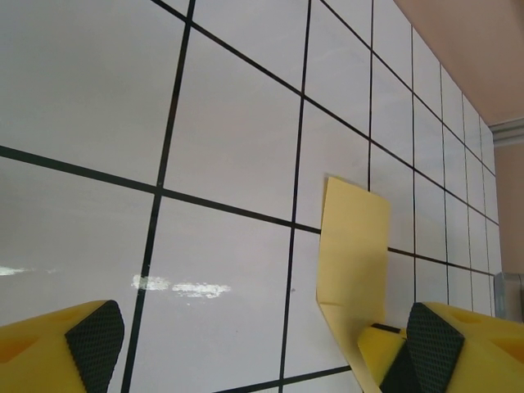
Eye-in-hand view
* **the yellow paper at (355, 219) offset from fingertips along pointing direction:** 17 cm.
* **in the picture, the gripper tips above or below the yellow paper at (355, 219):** Below.
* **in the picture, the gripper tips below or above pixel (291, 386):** Above.
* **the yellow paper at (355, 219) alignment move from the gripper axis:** 8 cm to the right and 7 cm down.
